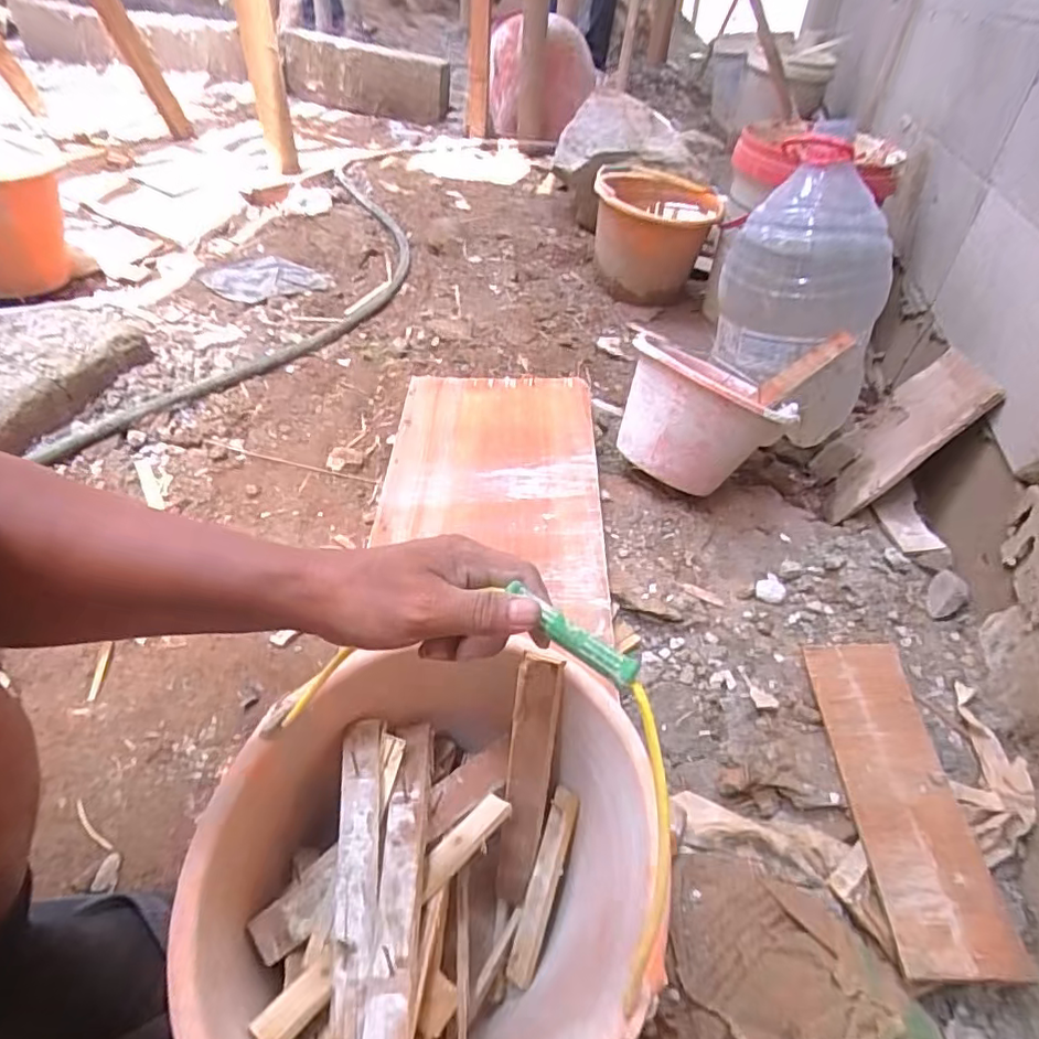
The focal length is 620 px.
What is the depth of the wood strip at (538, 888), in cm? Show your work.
Opposite edges: (569, 791), (515, 988)
Real span ≈ 16.7 cm
Span in the image = √((569 - 515)² + (988 - 791)²) = 204 px
Distance from the camera = focal length × real span / span in the image = 620 × 16.7 / 204 = 50.8 cm
